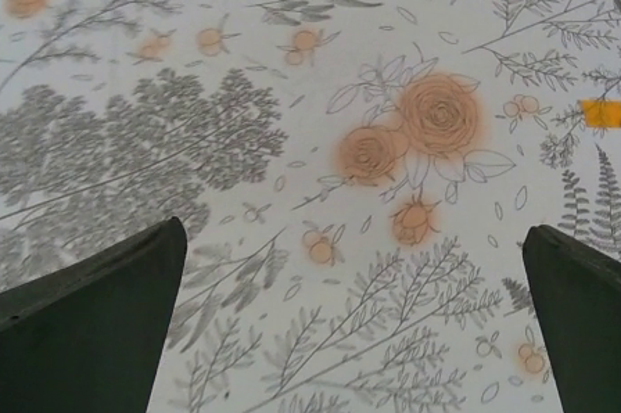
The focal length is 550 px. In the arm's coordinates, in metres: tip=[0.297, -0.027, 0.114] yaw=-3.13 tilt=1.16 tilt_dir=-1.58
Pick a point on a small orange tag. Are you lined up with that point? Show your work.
Small orange tag: at (602, 111)
Going straight down, the gripper lands at: (341, 273)
Error right in the picture ≈ 0.134 m
Error up in the picture ≈ 0.084 m
Picture right, in the arm's axes = (cos(yaw), sin(yaw)) = (cos(-3.13), sin(-3.13)) = (-1.000, -0.012)
Picture up, in the arm's axes = (-sin(yaw), cos(yaw)) = (0.012, -1.000)
Move = error right × picture right + error up × picture up = 0.134 × (-1.000, -0.012) + 0.084 × (0.012, -1.000) = (-0.133, -0.086) m
New position = tip + move = (0.297, -0.027) + (-0.133, -0.086) = (0.164, -0.113) m
Length of the move = √((-0.133)² + (-0.086)²) = 0.158 m
Lined up (within 0.02 m)? 0.158 ≥ 0.02, so no
